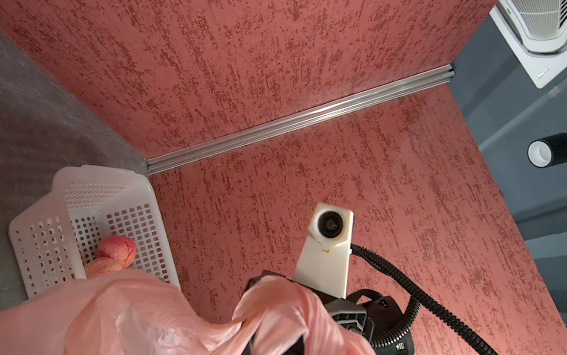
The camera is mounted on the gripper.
Query: How far from the camera would you say the white basket at column 55, row 217 is, in metres? Round it.
Result: 0.29
Query: How far from the camera would you say point column 62, row 184 is, in metres? Round it.
Result: 0.30
Query: How far from the camera would you say point column 346, row 309 is, in metres? Round it.
Result: 0.20
Query: How far from the camera would you say point column 202, row 168 is, in metres? Round it.
Result: 0.89
Query: How far from the camera would you say point column 145, row 135 is, in metres? Round it.
Result: 0.76
Query: How far from the camera would you say point column 126, row 205 is, in metres? Round it.
Result: 0.51
Query: From this vantage point, how far off is point column 302, row 98, in metres? Round it.
Result: 0.84
Query: I want to know how far point column 445, row 87 is from the camera. In metres, please. Round it.
Result: 0.95
